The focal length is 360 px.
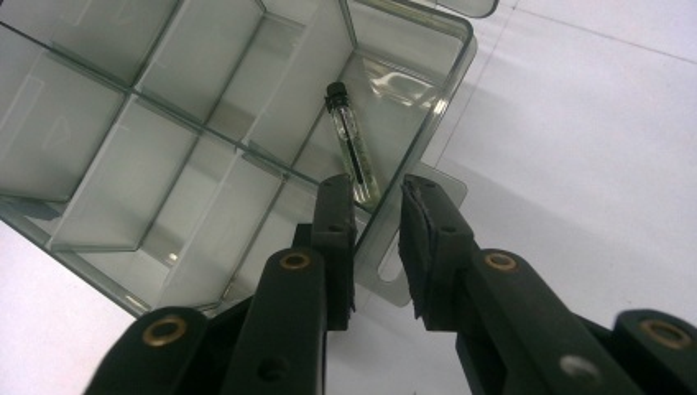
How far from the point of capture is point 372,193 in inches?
5.65

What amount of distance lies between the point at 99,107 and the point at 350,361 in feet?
0.528

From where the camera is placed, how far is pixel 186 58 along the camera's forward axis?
13.9 cm

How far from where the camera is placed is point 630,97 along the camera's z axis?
0.439ft

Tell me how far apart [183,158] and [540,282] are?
0.151 meters

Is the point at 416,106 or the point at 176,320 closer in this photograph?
the point at 176,320

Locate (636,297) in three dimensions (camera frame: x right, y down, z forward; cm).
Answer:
(10.1, 3.5, 12.4)

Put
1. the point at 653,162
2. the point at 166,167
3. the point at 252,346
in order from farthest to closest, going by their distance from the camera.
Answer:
the point at 166,167 > the point at 653,162 > the point at 252,346

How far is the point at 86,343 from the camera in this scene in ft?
0.531

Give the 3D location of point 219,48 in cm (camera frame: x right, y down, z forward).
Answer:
(-5.4, -6.3, 15.1)

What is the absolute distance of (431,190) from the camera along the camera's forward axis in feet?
0.290

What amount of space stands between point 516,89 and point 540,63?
0.014 metres

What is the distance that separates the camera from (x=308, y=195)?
15.0cm

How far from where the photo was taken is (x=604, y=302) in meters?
0.125

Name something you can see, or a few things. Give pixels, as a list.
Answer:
- small glass vial [354,148]

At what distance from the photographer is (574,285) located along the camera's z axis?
0.128 metres

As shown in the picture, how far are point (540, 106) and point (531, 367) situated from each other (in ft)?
0.395

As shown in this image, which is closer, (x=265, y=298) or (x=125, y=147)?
(x=265, y=298)
